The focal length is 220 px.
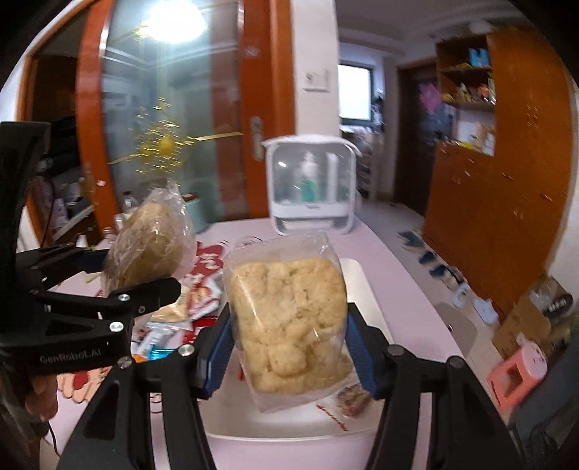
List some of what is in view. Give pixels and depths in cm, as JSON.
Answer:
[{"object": "white bin", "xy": [366, 289], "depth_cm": 36.4}]

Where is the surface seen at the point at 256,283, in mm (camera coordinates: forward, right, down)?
(106, -16, 17)

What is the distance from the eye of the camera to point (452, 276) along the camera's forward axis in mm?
1419

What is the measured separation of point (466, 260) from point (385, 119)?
2.358m

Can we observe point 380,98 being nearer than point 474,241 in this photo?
No

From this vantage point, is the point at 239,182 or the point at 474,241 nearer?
the point at 239,182

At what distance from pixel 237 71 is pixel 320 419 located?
3.121ft

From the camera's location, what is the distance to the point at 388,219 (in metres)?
2.559

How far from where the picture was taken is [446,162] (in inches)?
59.60

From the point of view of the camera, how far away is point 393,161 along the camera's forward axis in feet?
9.224

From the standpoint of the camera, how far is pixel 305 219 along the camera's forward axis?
2.175 feet

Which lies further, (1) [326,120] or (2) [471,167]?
(2) [471,167]

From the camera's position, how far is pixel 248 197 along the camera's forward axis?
0.815 m

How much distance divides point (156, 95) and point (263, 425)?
1.007 metres

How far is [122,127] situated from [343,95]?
3.192 metres

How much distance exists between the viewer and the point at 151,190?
754 millimetres

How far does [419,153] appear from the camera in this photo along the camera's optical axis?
244.8 centimetres

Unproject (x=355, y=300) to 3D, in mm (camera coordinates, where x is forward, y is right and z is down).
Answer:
(418, 130, 101)
